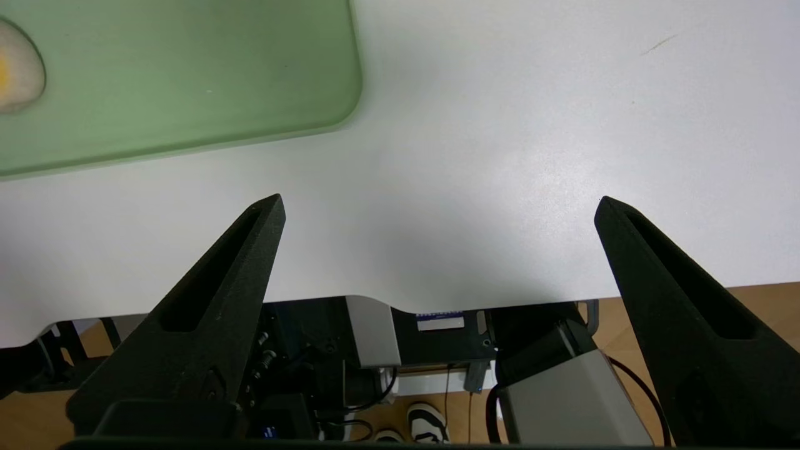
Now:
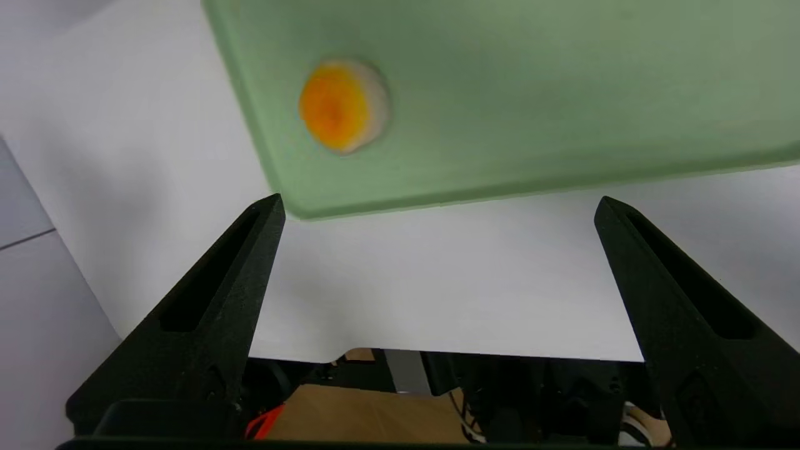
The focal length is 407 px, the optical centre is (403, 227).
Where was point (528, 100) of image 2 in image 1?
[165, 70]
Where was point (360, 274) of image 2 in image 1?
[46, 238]
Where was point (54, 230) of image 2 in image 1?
out of view
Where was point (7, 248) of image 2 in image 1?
out of view
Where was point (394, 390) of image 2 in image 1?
hidden
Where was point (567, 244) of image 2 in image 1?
[217, 197]
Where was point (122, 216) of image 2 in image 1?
out of view
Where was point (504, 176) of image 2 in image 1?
[157, 137]
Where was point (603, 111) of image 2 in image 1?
[220, 83]
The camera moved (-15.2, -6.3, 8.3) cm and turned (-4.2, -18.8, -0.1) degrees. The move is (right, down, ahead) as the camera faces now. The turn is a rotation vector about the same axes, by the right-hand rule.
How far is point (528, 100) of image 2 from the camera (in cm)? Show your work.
In image 1: (165, 70)
Lens distortion: small
Corrected for the turn = (165, 70) rotated by (4.2, 18.8, 0.1) degrees = (316, 56)
Shift in x = 316 - 528 = -212 px
Pixels from centre = 316 - 403 = -87 px
Depth = (focal length × move right - pixels from centre × move ahead) / shift = (407 × (-15.2) - (-87) × 8.3) / (-212) = (-6186.4 - (-722.1)) / (-212) = -5464.3 / (-212) = 25.8 cm
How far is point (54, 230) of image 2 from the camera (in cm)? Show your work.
In image 1: out of view, so can't triangulate
Depth by eye ≈ 55.6 cm
